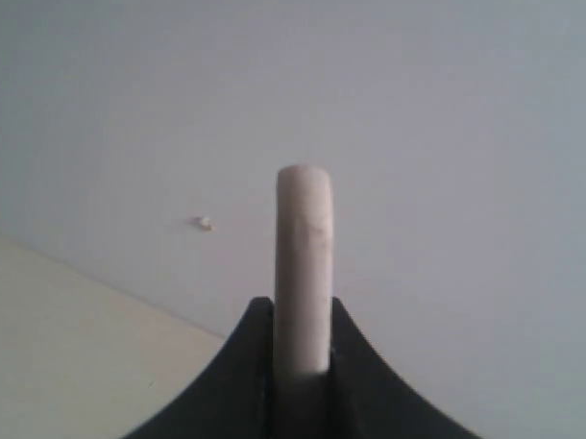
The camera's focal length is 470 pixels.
* **greater camera distance (the surface at 398,352, the surface at 373,9):** surface at 398,352
* **the surface at 57,287/the surface at 43,427 farther from lens:** surface at 57,287
* **nearer of the surface at 312,46 and the surface at 29,251:** surface at 312,46
* **depth at the surface at 36,21 (cm):** 50.8
* **d(the surface at 57,287, the surface at 373,9) (cm):** 44.8
